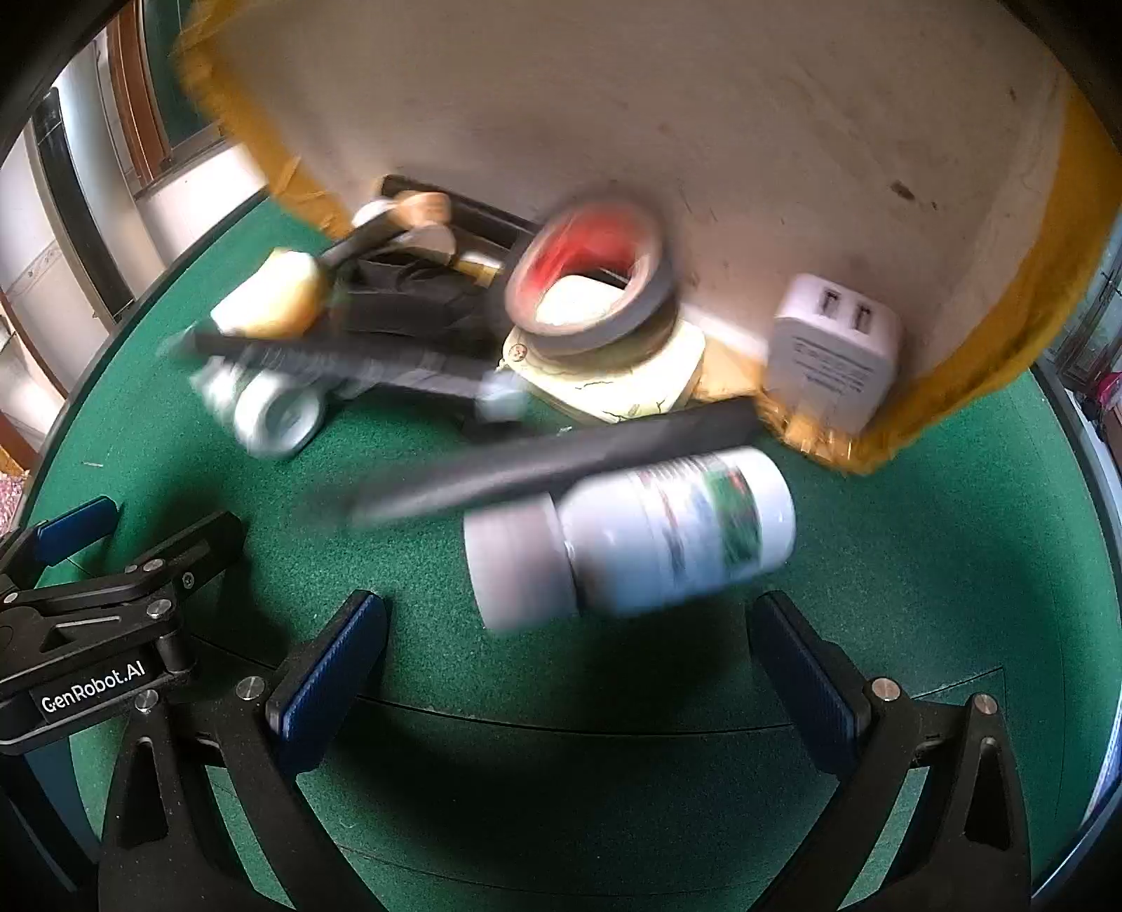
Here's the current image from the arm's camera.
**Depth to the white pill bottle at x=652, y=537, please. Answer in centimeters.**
It's 8.6 cm away.

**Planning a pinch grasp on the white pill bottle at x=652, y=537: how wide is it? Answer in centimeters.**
About 3.2 cm.

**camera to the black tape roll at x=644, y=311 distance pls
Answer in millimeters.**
110 mm or so.

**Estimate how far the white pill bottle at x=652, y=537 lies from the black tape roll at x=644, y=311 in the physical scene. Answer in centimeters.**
~6.1 cm

